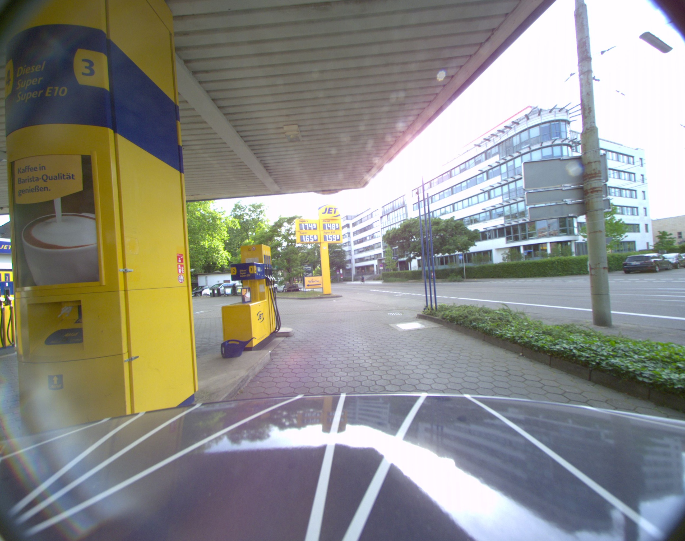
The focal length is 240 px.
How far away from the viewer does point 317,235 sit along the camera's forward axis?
20655 millimetres

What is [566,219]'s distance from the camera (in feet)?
20.4

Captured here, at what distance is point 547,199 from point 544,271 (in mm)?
23876

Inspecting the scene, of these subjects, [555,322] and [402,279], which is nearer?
[555,322]

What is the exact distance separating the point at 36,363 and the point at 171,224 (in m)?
1.54

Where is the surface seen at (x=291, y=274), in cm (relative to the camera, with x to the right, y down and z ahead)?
(-529, 12, 2418)

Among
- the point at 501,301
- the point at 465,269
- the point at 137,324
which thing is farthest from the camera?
the point at 465,269

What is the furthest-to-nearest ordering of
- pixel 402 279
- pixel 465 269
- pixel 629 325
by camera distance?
pixel 402 279 > pixel 465 269 > pixel 629 325

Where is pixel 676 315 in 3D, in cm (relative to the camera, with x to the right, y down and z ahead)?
(1007, 127, 728)

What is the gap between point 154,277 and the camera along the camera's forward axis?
7.65 feet

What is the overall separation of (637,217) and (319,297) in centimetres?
6206

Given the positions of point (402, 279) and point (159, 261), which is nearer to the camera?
point (159, 261)

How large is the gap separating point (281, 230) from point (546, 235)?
111ft

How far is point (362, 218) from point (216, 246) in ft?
163

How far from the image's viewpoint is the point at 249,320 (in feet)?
15.2

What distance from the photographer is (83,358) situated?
5.79ft

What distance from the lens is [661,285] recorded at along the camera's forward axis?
1360cm

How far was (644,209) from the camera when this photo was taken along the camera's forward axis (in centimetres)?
4525

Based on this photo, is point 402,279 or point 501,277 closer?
point 501,277

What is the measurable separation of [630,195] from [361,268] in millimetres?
59377

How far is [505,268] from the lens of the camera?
90.0ft

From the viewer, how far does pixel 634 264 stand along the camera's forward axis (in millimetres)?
20958

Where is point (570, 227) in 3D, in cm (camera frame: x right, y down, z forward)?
(2902, -587, 3080)
